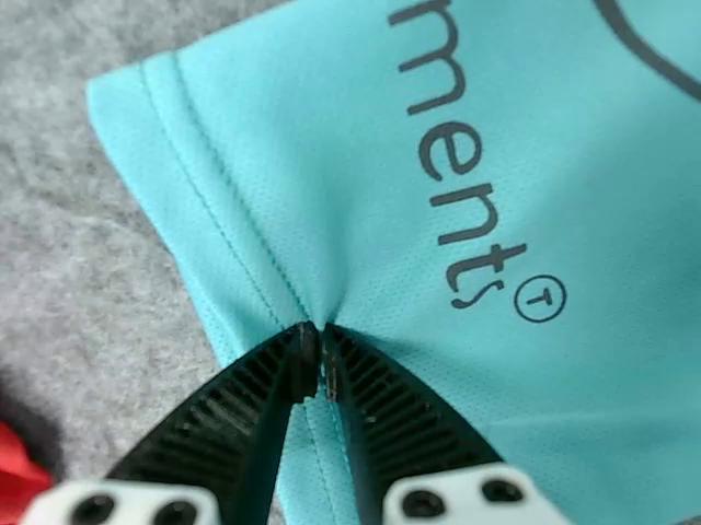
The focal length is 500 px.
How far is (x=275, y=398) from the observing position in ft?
0.337

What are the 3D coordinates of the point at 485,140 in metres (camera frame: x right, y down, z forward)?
(0.032, -0.025, 0.106)

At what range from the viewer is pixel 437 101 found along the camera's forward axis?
10.4 cm

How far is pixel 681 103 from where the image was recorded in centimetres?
10.1

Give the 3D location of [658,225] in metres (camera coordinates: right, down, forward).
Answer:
(0.071, -0.007, 0.109)

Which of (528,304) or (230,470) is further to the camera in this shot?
(528,304)

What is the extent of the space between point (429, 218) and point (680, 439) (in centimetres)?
8.5

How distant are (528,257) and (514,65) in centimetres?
4.1

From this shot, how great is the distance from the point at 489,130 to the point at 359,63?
0.031 metres

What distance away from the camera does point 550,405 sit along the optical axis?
0.124 meters

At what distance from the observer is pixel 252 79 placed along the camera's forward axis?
0.343 feet

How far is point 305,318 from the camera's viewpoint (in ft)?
0.396

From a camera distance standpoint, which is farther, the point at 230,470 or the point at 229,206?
the point at 229,206

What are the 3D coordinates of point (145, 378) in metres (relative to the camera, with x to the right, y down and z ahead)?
(-0.049, 0.032, 0.129)

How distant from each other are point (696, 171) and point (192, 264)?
111mm

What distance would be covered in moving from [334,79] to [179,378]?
0.272ft

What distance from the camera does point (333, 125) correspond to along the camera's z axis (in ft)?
0.350

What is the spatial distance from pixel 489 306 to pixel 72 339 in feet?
0.336

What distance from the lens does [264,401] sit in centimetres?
9.8

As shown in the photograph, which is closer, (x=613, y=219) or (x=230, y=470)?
(x=230, y=470)

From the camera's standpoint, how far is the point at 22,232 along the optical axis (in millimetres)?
117
